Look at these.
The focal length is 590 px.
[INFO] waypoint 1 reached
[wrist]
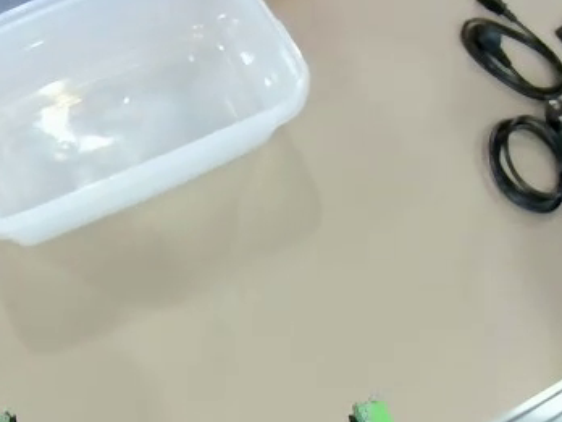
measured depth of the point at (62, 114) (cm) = 58.6
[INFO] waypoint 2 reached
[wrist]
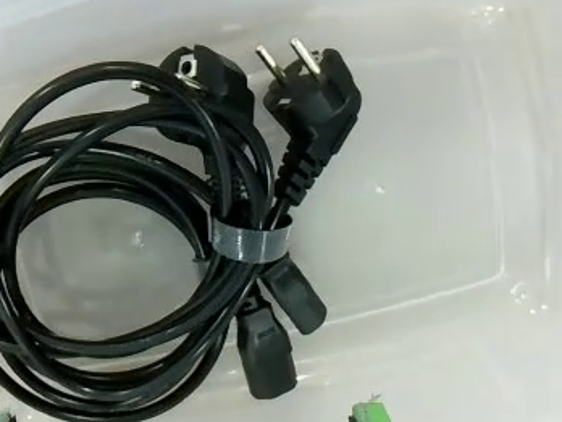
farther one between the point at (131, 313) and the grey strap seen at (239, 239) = point at (131, 313)
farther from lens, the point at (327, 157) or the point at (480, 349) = point at (480, 349)
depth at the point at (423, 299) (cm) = 28.6
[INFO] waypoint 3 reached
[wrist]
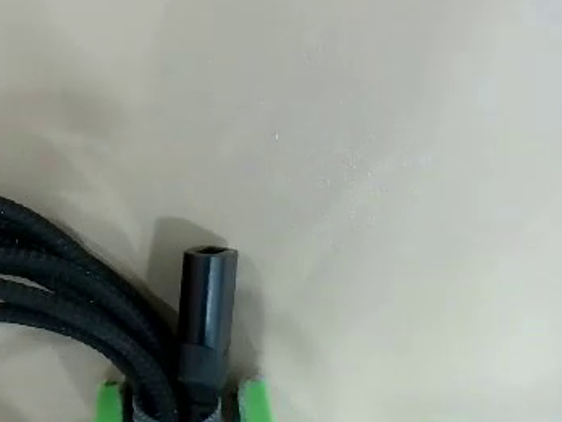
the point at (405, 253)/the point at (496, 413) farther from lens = point at (496, 413)
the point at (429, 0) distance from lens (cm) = 14.0
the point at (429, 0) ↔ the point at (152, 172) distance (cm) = 8.2
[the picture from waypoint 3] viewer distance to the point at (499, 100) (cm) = 15.2
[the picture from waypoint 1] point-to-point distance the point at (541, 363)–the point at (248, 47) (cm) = 47.3
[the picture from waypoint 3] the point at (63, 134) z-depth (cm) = 12.9
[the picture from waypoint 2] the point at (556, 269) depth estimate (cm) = 28.0
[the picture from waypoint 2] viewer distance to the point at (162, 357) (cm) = 26.1
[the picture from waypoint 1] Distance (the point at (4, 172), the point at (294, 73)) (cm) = 30.6
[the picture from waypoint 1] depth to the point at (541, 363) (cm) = 61.1
